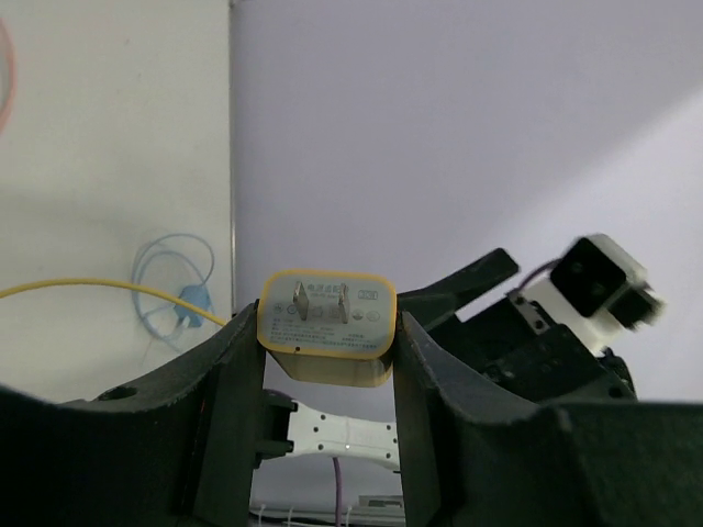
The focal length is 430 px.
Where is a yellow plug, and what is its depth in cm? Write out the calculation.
Pixel: (325, 323)
Edges: (257, 322), (393, 332)
Size in pixels = √((393 - 257)² + (332 - 322)²) = 136 px
Actual size ≈ 4.0 cm
Depth = focal length × actual size / size in pixels = 430 × 4.0 / 136 = 12.6 cm
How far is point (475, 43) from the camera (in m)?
0.79
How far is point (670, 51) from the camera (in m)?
0.74
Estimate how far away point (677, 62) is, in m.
0.74
